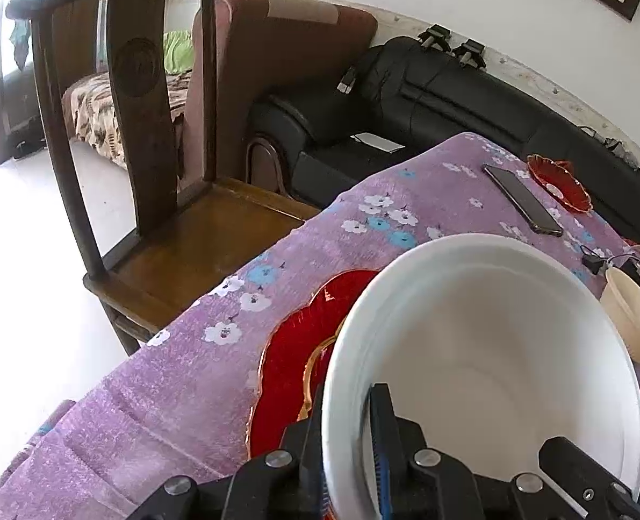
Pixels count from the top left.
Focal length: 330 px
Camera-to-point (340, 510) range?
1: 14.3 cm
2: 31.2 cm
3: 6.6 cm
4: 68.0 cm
3: 6.6 cm

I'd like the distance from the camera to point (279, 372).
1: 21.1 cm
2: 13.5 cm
2: 13.5 cm

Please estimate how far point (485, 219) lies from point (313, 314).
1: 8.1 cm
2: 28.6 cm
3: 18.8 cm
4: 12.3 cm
2: 28.6 cm

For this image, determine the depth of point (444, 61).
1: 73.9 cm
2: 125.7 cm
2: 125.7 cm

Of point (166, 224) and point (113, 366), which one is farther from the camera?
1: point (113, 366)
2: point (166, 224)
1: point (113, 366)

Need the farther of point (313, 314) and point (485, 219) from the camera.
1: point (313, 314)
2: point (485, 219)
2: point (485, 219)

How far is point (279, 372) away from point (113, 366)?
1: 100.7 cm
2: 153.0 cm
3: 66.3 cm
1: 100.7 cm

